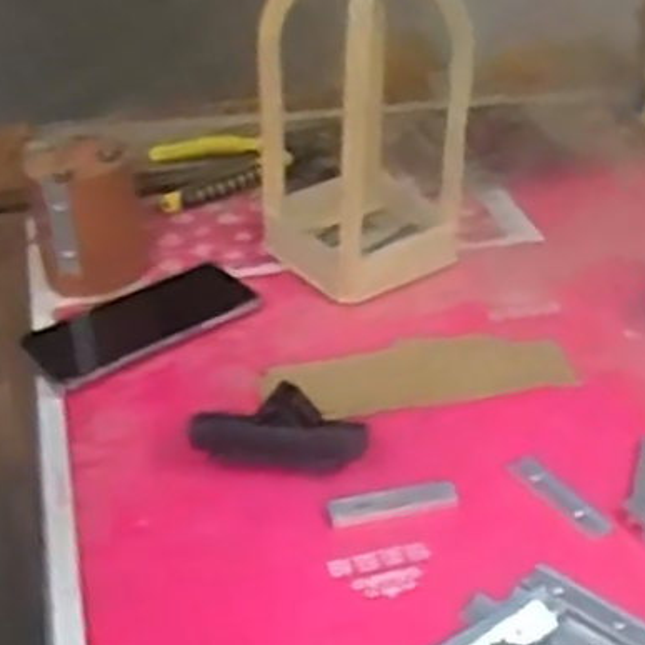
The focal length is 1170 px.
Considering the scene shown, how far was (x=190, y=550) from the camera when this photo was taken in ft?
2.247

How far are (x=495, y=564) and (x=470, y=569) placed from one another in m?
0.015

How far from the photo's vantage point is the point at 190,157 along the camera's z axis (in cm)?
104.6

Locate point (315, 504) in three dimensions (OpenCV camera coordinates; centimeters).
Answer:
(-0.3, 10.7, 70.6)

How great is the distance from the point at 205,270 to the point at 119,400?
0.137m

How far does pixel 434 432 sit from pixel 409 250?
0.185m

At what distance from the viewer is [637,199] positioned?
1.005 metres

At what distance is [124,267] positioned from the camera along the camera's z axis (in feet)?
2.954

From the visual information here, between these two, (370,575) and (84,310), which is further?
(84,310)

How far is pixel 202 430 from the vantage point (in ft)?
2.424

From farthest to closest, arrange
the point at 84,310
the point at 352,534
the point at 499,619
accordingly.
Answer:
the point at 84,310 → the point at 352,534 → the point at 499,619

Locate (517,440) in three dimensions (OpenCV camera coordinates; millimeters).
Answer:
(124, 75, 743)

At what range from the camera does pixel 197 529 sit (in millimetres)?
697

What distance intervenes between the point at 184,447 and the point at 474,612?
0.211m

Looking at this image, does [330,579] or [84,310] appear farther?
[84,310]

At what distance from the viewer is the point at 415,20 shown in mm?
1483

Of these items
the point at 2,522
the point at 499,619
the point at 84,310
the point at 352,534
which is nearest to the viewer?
the point at 499,619

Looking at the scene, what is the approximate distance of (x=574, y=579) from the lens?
2.137 feet

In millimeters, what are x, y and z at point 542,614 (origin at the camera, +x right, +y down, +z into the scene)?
(116, 153, 618)

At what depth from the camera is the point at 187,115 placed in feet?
3.734

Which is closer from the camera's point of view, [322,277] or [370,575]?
[370,575]

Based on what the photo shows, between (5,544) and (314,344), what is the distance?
89.3 centimetres

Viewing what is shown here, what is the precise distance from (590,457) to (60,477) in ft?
1.071
